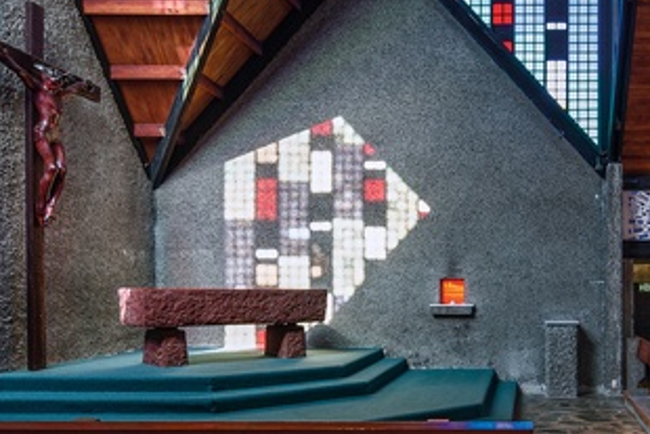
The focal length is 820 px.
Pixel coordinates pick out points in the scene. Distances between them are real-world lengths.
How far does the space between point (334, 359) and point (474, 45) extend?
4.08m

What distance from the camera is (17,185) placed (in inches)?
299

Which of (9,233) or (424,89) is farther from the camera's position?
(424,89)

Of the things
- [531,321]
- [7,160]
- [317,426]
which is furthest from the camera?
[531,321]

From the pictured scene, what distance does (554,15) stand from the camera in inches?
379

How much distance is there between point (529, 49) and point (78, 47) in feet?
16.7

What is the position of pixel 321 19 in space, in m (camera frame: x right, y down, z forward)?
(-0.03, -2.42, 9.97)

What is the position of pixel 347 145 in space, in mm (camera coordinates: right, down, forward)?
(280, -874, 9986)

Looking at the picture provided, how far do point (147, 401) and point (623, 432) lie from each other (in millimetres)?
4186

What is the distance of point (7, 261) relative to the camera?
749cm

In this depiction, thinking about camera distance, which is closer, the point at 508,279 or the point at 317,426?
the point at 317,426

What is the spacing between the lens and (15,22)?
7.56m

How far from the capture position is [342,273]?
32.8ft

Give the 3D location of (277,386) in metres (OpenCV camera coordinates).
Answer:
(-0.39, 1.47, 7.40)

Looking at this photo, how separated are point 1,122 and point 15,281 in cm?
139

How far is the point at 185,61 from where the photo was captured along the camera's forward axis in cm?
887

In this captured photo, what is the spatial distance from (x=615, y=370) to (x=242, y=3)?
19.4ft

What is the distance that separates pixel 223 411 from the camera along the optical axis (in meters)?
6.84

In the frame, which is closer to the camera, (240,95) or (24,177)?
(24,177)

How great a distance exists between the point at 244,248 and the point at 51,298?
2537mm

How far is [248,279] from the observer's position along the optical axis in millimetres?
10188

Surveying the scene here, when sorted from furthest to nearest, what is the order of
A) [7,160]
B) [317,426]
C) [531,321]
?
[531,321] > [7,160] > [317,426]

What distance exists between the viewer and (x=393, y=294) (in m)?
9.91
